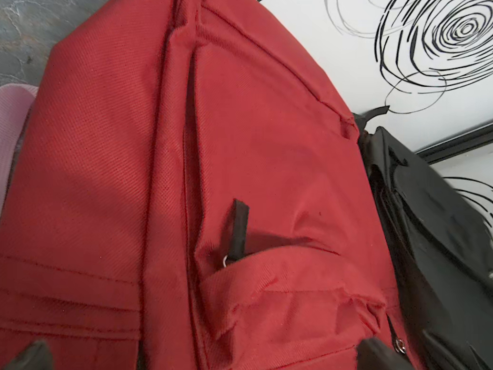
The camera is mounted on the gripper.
What advance is still needed to bring the fingertips level with the red fabric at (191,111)?
A) 10.9 cm
B) 6.5 cm
Answer:
A)
what's the in-plane offset to the red fabric from the tool tip's line
A) left: 0.6 cm, then up: 3.6 cm
B) left: 0.6 cm, then down: 3.6 cm
Answer:
A)
